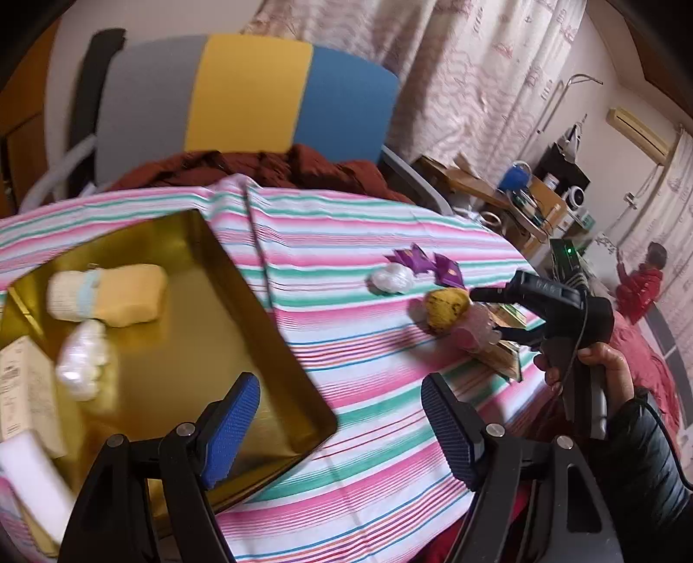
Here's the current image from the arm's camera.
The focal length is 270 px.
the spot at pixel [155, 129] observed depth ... 58 centimeters
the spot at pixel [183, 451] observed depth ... 6 centimeters
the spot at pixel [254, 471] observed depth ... 16 centimeters
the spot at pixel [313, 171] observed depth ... 62 centimeters
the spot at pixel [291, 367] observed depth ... 19 centimeters
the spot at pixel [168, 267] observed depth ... 26 centimeters
